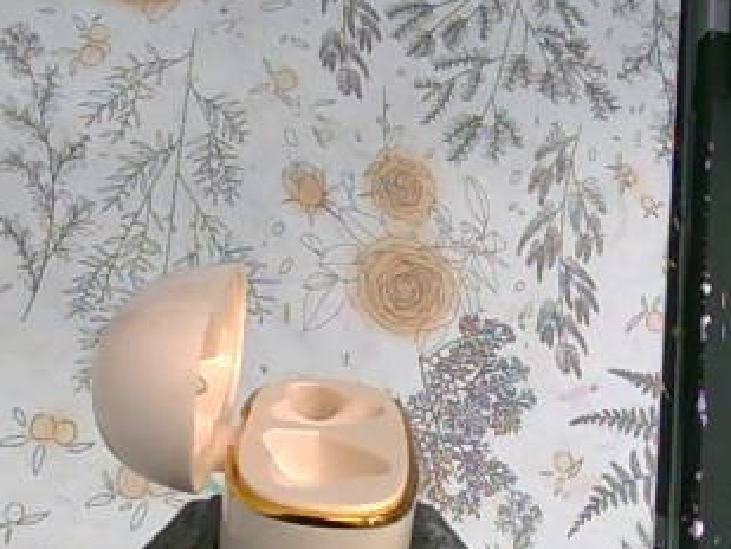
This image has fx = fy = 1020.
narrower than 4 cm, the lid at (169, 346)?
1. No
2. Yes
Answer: 2.
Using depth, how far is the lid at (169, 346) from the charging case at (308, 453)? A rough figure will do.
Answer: 2 cm.
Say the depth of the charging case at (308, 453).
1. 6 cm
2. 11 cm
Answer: 2.
